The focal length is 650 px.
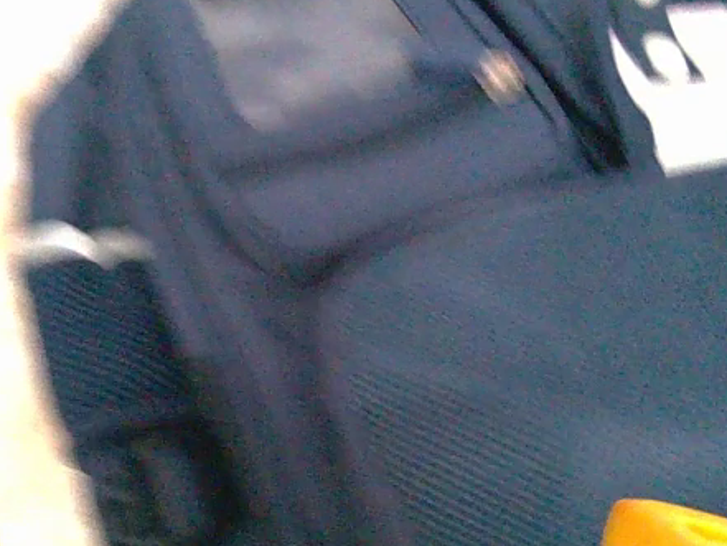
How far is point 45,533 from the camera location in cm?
21.2

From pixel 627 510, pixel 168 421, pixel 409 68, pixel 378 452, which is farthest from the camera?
pixel 409 68

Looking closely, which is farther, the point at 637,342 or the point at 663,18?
the point at 663,18

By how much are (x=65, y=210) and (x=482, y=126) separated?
15.7 centimetres

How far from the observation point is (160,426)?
20.1 centimetres

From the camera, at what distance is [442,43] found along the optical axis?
0.261 metres

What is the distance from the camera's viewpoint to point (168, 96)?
0.246 m

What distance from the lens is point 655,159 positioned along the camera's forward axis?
0.215 m

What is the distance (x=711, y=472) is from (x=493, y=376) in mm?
52

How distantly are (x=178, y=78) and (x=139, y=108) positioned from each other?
2.0 centimetres

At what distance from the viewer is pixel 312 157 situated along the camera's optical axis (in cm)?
22.5

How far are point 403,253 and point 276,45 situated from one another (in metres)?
0.117

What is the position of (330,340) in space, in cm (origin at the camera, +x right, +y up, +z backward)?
(-0.9, -1.9, -17.8)

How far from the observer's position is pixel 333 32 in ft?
0.870

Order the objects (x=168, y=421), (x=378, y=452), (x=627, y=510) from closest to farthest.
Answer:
1. (x=627, y=510)
2. (x=378, y=452)
3. (x=168, y=421)

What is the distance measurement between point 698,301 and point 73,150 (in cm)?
22.6

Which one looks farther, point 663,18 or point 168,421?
point 663,18

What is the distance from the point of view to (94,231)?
234 millimetres

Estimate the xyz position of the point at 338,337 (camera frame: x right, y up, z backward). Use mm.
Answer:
(-7, -18, -178)

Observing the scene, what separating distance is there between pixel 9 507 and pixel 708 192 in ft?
0.831

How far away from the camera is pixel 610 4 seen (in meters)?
0.259

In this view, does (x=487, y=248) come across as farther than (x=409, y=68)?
No

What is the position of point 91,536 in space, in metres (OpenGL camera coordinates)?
(-0.095, -0.092, -0.213)
